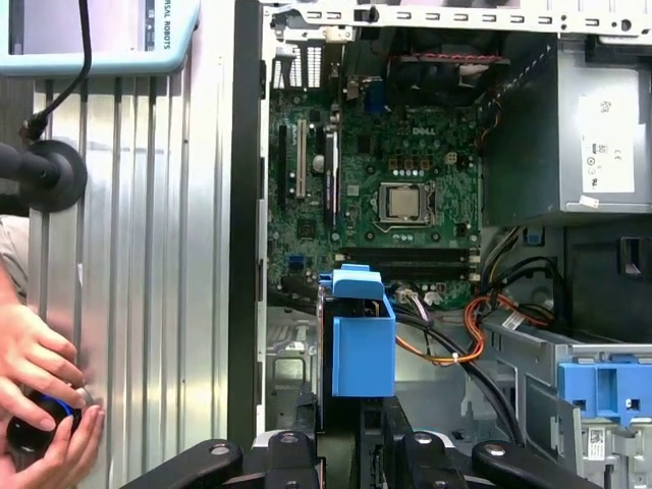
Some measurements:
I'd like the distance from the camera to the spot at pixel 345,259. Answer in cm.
44.5 cm
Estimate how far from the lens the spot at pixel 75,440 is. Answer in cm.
41.8 cm
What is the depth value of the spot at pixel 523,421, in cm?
35.3 cm
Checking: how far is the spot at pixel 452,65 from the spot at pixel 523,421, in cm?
31.2 cm
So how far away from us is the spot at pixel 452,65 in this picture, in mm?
329 mm
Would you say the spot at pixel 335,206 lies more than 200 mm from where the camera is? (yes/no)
yes
